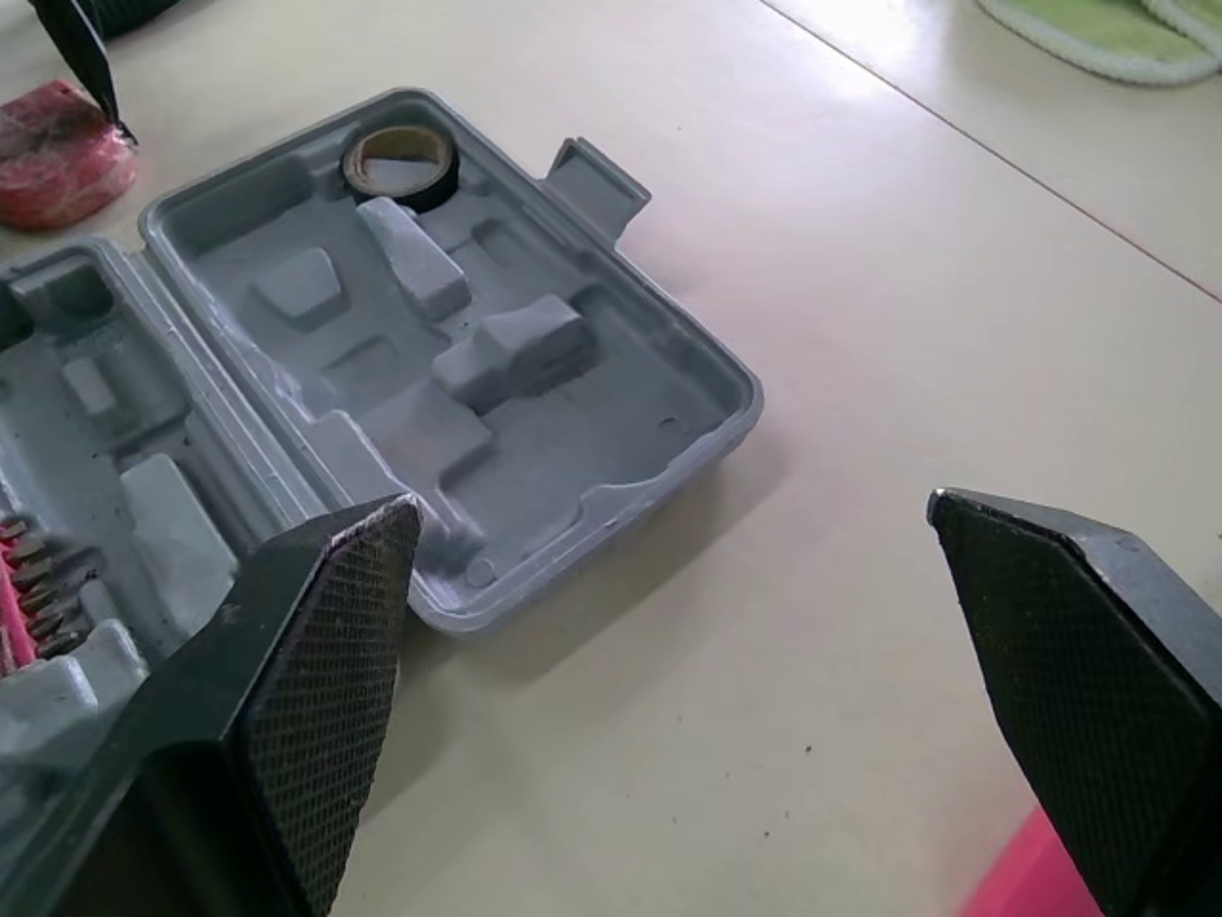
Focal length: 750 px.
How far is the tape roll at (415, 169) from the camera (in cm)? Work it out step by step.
Actual size ≈ 4.2 cm
Edge pixels: (342, 169), (457, 169)
Size in the image = 457 - 342 = 115 px
Distance = focal length · actual size / size in the image = 750 · 4.2 / 115 = 27.4 cm
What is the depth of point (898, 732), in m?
0.19
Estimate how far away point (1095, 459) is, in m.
0.24
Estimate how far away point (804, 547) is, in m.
0.22
